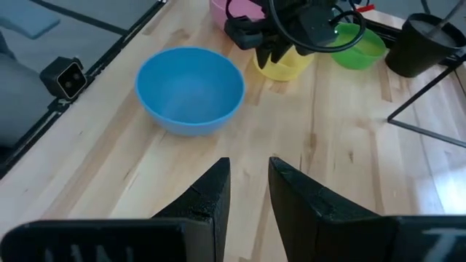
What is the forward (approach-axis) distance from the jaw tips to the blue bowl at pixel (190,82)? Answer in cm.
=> ~30.6 centimeters.
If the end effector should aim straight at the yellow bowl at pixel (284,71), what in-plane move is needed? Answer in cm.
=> 8.7 centimeters right; 0.7 centimeters up.
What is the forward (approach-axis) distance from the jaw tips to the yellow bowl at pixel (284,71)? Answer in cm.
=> ~36.2 centimeters.
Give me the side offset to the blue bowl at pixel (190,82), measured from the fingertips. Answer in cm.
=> 8.1 centimeters left.
